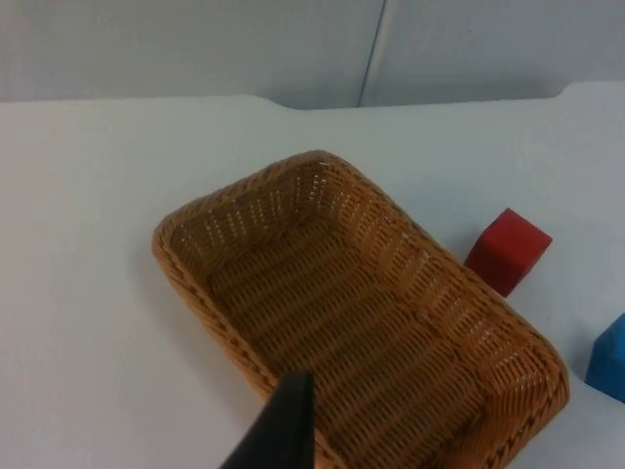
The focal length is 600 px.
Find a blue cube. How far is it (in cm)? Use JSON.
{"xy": [606, 368], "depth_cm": 48.6}
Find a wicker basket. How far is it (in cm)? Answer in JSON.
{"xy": [300, 266], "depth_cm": 52.7}
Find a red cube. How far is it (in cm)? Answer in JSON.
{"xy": [509, 248], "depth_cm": 52.6}
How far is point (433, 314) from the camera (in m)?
0.505
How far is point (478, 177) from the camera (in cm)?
65.1
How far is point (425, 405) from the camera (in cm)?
46.5
